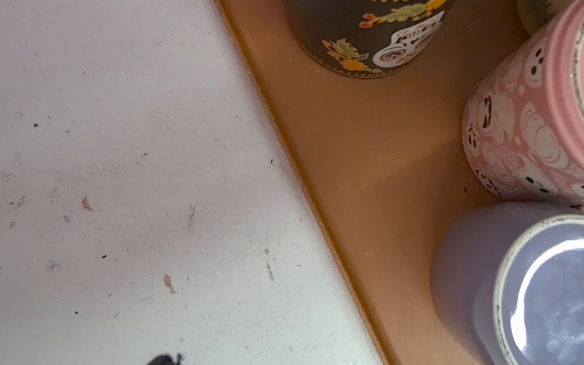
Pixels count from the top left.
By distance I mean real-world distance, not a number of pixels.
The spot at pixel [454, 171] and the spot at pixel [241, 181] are 13 centimeters apart.
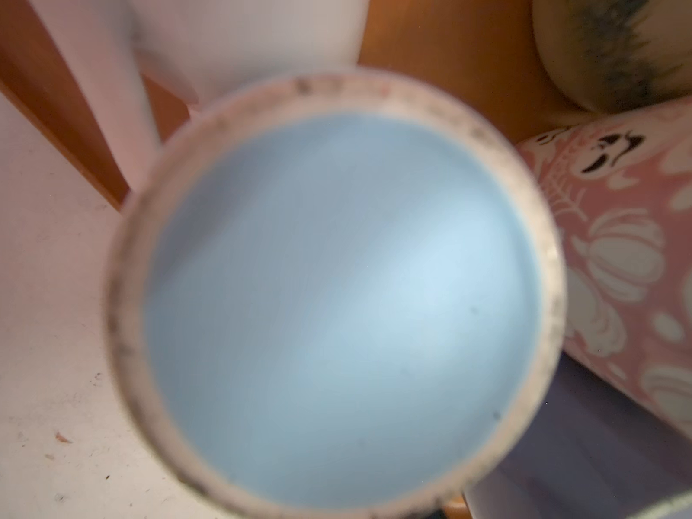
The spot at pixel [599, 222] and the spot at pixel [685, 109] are 3 centimeters apart.
